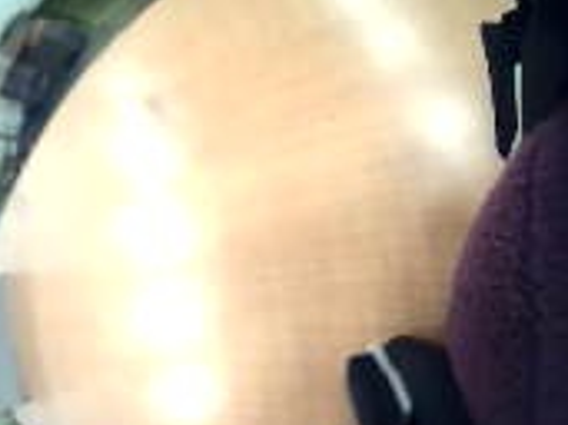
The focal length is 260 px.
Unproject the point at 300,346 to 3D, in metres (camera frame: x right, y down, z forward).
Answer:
(0.008, 0.047, 0.085)

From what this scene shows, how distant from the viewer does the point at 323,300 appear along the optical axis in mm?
86

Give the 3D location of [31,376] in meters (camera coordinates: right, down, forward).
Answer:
(-0.319, 0.209, 0.178)

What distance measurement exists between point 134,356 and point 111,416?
0.231ft

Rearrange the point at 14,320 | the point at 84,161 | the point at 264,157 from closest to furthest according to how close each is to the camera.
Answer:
1. the point at 264,157
2. the point at 84,161
3. the point at 14,320

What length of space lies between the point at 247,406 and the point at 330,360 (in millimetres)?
42

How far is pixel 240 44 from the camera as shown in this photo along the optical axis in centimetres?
11.2

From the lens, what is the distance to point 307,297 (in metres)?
0.088

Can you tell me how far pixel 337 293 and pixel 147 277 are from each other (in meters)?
0.093

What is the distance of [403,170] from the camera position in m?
0.082

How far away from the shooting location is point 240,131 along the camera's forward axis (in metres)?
0.106

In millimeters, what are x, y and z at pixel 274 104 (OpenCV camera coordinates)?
(-2, -43, 102)

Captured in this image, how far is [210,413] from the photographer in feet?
0.302

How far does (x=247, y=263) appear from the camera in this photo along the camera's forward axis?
9.7cm

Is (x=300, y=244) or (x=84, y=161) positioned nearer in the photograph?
(x=300, y=244)

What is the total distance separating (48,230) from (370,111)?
0.869 feet

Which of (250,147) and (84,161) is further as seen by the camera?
(84,161)

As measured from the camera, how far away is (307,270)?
0.292 feet

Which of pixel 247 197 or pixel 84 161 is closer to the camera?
pixel 247 197

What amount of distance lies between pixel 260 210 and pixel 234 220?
0.012 meters

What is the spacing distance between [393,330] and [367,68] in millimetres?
87

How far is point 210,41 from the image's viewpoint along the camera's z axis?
4.71 inches

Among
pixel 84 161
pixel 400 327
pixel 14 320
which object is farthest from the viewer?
pixel 14 320
